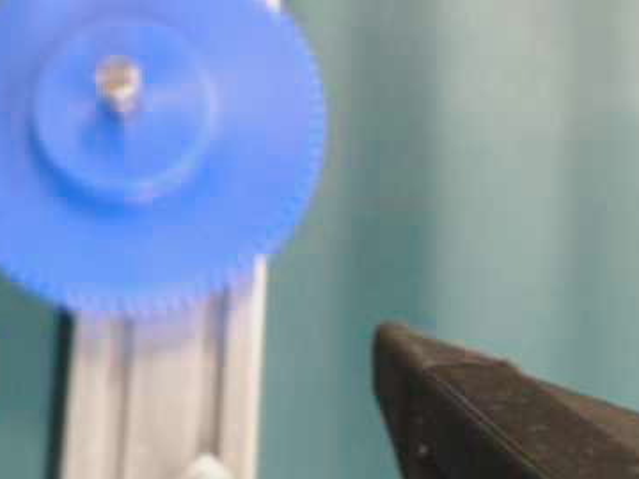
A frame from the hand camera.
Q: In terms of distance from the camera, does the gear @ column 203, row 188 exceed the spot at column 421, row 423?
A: Yes
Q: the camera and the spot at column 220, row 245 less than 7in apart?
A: No
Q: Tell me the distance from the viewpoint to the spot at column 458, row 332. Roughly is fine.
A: 39cm
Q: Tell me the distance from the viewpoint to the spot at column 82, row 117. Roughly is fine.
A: 34cm
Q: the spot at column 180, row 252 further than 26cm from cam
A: Yes
